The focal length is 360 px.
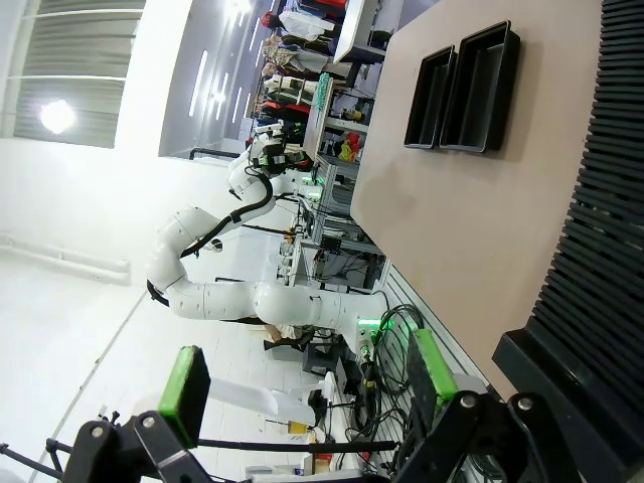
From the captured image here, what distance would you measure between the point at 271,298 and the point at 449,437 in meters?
0.900

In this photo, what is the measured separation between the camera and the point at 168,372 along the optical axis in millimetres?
3232

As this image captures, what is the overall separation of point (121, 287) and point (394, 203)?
452.9 centimetres

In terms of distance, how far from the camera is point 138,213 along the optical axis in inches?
161.08

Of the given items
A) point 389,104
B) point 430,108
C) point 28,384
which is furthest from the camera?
point 28,384

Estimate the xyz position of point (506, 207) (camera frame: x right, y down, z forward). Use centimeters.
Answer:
(21.8, -5.1, 39.5)

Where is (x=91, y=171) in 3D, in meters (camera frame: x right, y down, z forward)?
(-2.894, -0.987, 3.820)

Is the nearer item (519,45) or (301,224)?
(519,45)

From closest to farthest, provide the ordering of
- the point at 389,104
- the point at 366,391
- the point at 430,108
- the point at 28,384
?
the point at 430,108, the point at 389,104, the point at 366,391, the point at 28,384

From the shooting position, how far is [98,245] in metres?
4.130

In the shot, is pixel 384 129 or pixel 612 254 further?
pixel 384 129

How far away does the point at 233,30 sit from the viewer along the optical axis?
5353 mm

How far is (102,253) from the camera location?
4.173 metres

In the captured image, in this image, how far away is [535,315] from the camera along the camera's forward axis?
0.973 feet

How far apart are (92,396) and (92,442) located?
3.402m

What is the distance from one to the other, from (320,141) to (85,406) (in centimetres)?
289.2

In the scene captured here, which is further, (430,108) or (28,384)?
(28,384)

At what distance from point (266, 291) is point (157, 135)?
3.680m

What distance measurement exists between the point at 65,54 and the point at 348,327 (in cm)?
475.6

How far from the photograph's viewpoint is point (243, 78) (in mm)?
6500

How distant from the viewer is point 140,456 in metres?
0.082

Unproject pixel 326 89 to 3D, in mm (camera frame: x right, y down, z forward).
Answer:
(19, -1117, 2350)

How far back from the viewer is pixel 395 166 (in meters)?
0.805
